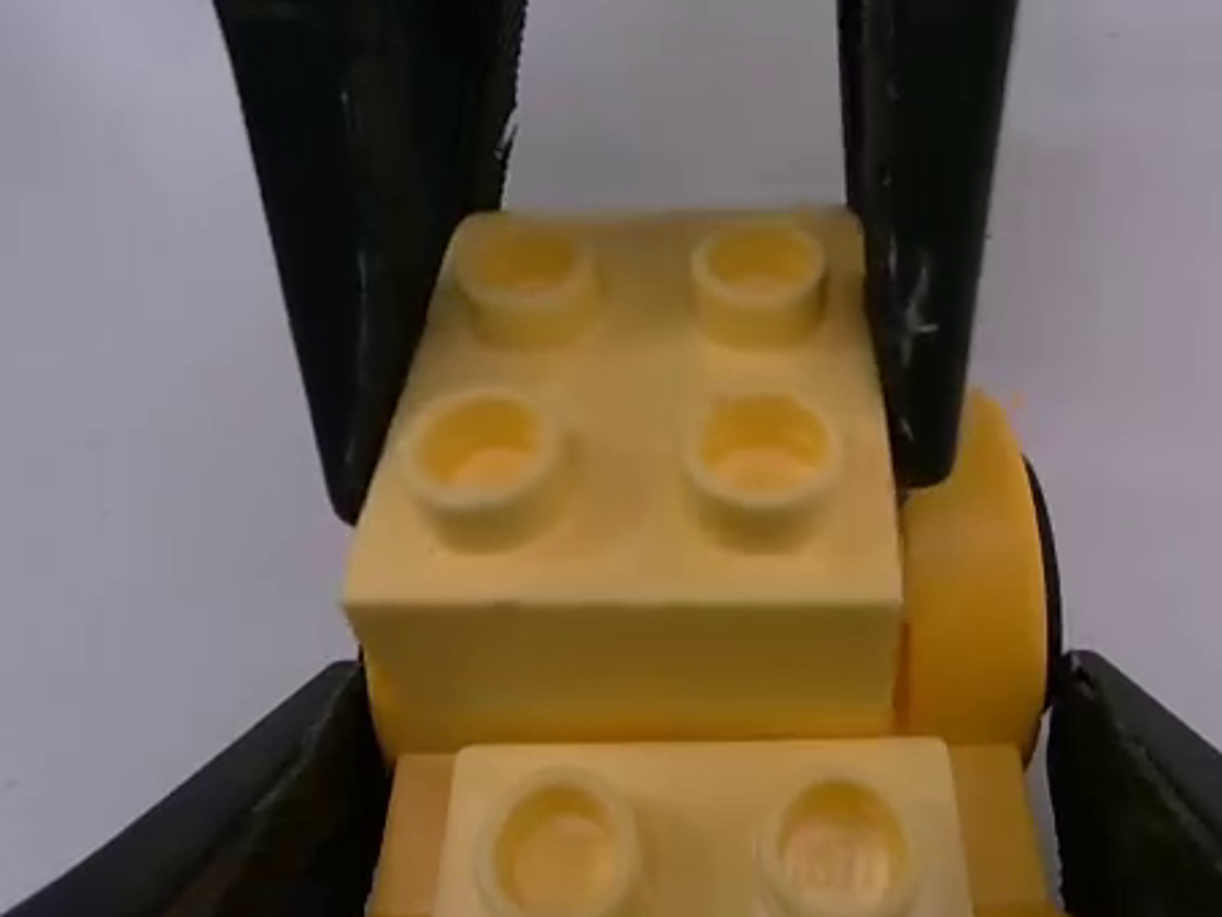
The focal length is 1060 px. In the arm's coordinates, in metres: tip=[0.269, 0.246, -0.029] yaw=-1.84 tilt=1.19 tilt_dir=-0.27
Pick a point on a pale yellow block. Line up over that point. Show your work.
Pale yellow block: pixel (802, 848)
Spot straight below the gripper: (720, 721)
Offset right in the picture ≈ 0.005 m
Offset up in the picture ≈ -0.019 m
Picture right, in the arm's axes = (cos(yaw), sin(yaw)) = (cos(-1.84), sin(-1.84)) = (-0.266, -0.964)
Picture up, in the arm's axes = (-sin(yaw), cos(yaw)) = (0.964, -0.266)
Move = offset right × picture right + offset up × picture up = 0.005 × (-0.266, -0.964) + (-0.019) × (0.964, -0.266) = (-0.020, 0.000) m
Target = tip + move = (0.269, 0.246) + (-0.020, 0.000) = (0.249, 0.246) m
Length of the move = √((-0.020)² + 0.000²) = 0.02000 m
Already lined up (within 0.02 m)? 0.02000 ≥ 0.02, so no
